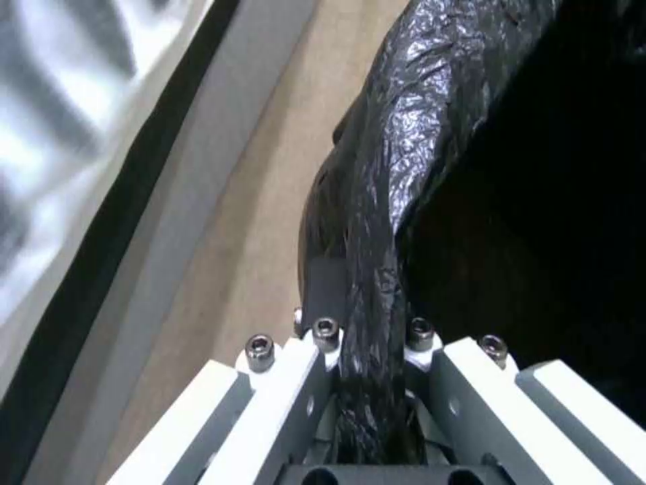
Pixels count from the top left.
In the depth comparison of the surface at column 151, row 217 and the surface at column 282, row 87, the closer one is the surface at column 151, row 217.
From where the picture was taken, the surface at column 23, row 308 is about 10 inches away.
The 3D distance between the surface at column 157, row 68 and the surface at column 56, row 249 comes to 6 inches.
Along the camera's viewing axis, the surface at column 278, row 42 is 28 inches out.
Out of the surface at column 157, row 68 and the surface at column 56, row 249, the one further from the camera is the surface at column 157, row 68.
